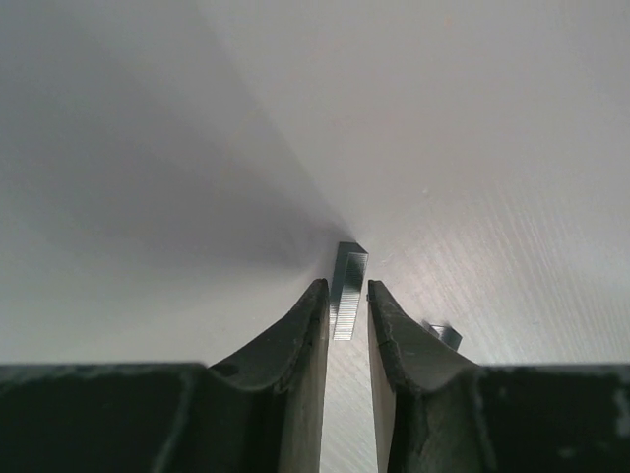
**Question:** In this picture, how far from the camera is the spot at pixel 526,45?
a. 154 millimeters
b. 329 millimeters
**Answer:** a.

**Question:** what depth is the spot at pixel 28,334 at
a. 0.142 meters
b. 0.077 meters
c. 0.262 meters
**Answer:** a.

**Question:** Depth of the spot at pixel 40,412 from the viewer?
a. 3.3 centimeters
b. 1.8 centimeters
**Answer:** a.

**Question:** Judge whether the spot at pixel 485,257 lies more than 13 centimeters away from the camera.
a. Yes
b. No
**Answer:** a.

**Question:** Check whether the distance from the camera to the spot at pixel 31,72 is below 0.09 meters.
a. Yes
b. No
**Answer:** b.

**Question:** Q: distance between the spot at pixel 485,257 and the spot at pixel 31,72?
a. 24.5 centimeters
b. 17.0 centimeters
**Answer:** b.

